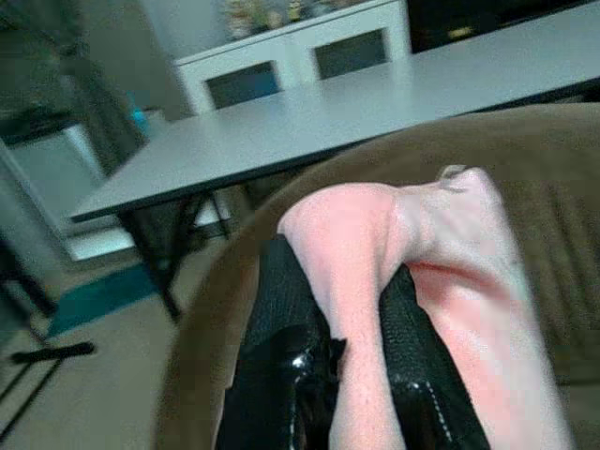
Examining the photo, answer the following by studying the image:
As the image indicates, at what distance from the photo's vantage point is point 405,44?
3.393 feet

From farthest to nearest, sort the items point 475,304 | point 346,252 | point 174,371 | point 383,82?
point 383,82 → point 174,371 → point 475,304 → point 346,252

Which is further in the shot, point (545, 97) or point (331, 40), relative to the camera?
point (331, 40)

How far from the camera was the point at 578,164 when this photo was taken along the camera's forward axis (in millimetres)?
429

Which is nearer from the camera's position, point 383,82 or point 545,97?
point 545,97

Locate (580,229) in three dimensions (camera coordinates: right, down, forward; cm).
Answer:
(31.6, 1.0, 42.6)

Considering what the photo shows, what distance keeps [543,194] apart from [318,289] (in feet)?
1.528

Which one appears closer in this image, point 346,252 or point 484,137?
point 346,252

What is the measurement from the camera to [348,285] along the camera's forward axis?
0.206 ft

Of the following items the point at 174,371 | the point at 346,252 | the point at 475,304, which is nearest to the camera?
the point at 346,252

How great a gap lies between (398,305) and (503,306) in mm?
71

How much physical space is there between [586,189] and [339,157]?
28.6cm

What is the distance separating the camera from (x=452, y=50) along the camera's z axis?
3.080 ft

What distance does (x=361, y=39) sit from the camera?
103.2cm

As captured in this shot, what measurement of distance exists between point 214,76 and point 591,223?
0.965 m

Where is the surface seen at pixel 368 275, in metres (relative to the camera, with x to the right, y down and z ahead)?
(0.012, 0.009, 0.064)

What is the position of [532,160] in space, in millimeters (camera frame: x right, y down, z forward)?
(273, -70, 444)

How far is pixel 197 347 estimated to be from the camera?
38.2 centimetres

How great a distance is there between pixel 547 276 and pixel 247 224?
36.0 cm

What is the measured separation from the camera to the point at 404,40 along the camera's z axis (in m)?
1.030

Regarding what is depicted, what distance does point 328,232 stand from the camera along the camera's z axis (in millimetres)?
69

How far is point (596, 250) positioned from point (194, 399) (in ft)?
1.501

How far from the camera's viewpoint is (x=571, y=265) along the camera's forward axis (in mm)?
434
